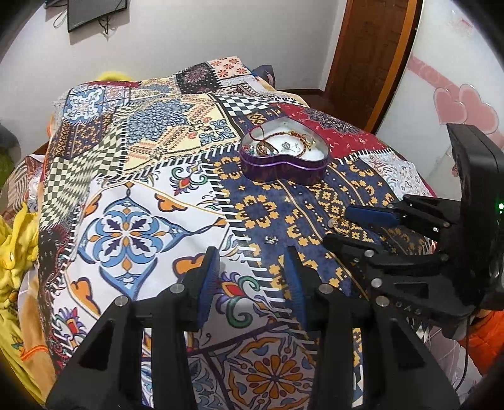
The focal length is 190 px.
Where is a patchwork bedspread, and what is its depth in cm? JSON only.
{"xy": [144, 183], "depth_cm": 20.4}
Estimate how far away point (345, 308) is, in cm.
6.1
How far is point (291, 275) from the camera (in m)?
0.097
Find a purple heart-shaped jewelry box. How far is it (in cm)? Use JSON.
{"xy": [282, 165], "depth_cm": 20.1}
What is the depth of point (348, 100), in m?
1.628
